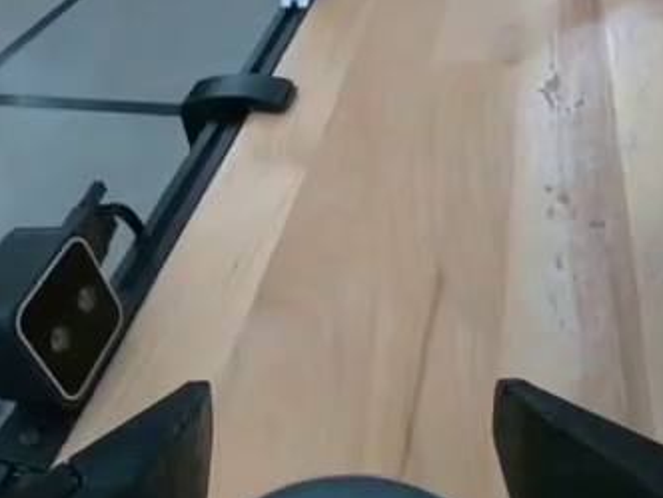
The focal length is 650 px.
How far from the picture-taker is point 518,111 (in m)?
0.337

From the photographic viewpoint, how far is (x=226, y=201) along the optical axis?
0.977ft

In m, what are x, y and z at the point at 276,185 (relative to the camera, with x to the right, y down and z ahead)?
(-0.026, -0.030, 0.304)

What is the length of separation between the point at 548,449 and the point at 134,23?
8.871 feet

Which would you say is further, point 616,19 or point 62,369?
point 616,19

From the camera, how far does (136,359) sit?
0.762 feet

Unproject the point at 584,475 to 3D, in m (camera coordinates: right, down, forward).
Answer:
(0.031, 0.028, 0.079)

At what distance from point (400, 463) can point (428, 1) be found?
1.110 feet

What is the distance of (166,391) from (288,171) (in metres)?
0.132

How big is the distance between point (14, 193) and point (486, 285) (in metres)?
1.763

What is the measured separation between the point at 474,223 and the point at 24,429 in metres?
0.191

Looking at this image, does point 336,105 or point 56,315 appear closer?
point 56,315

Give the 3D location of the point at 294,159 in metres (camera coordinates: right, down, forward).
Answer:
(-0.019, -0.044, 0.320)

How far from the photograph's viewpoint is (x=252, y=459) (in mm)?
199

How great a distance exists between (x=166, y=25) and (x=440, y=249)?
2458mm

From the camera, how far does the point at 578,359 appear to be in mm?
222

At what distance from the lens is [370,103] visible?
1.156 ft

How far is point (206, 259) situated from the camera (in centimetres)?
27.0

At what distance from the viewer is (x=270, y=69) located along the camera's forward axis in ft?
1.263

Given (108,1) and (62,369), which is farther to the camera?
(108,1)

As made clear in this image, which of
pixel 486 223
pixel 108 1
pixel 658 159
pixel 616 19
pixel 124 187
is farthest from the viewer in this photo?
pixel 108 1

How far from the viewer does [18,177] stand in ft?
5.873

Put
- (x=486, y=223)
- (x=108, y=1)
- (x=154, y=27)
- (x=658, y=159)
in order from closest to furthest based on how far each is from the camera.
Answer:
(x=486, y=223) → (x=658, y=159) → (x=154, y=27) → (x=108, y=1)
